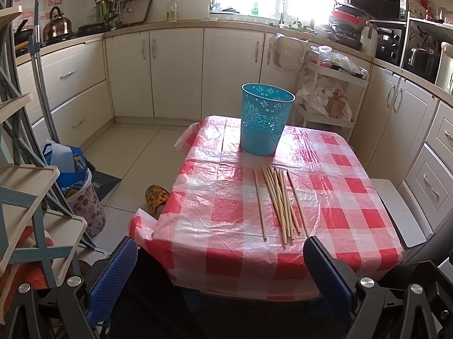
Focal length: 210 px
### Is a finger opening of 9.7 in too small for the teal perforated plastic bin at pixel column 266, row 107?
No.

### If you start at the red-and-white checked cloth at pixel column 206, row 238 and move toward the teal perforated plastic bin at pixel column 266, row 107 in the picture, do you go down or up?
up

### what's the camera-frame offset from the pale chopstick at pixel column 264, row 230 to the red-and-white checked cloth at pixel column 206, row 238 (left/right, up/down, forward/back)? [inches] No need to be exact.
left by 4, then down by 0, then back by 1

